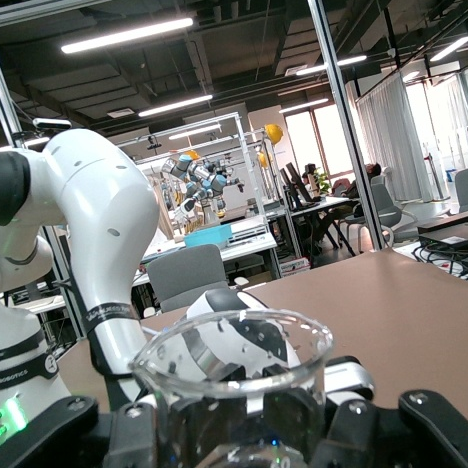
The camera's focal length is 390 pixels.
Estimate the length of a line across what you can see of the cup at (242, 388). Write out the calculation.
True size: about 4.9 cm
Edges: (150, 388), (323, 388)
Size in the image = 323 - 150 = 173 px
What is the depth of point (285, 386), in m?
0.10
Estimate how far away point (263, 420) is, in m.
0.10
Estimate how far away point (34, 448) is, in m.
0.09
